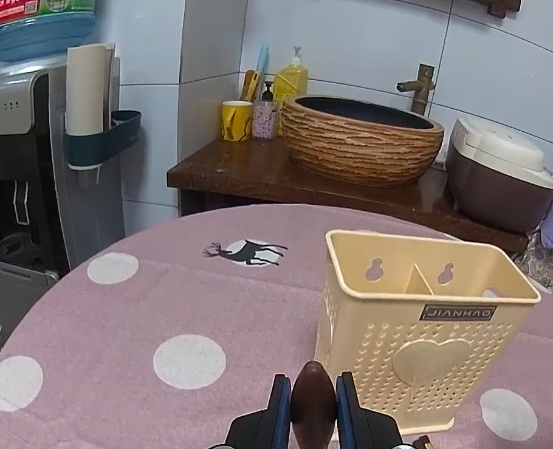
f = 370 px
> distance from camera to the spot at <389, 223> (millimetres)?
Maybe 625 mm.
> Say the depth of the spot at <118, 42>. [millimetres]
It's roughly 739 mm from the lens.
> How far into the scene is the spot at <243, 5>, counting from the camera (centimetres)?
99.3 cm.
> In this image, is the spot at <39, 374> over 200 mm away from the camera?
Yes
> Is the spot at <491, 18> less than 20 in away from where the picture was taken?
No
